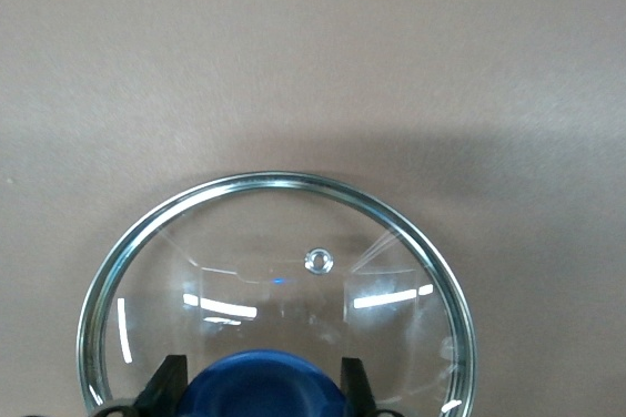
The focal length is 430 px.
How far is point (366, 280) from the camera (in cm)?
21.0
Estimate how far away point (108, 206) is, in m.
0.209
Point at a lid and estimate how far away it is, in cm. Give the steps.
Location: (288, 261)
Endpoints: (92, 284), (468, 310)
Size in pixels = √((468 - 92)² + (310 - 284)²) = 377 px
Actual size ≈ 17.9 cm
Depth = focal length · actual size / size in pixels = 430 · 17.9 / 377 = 20.4 cm
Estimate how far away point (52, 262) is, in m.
0.214
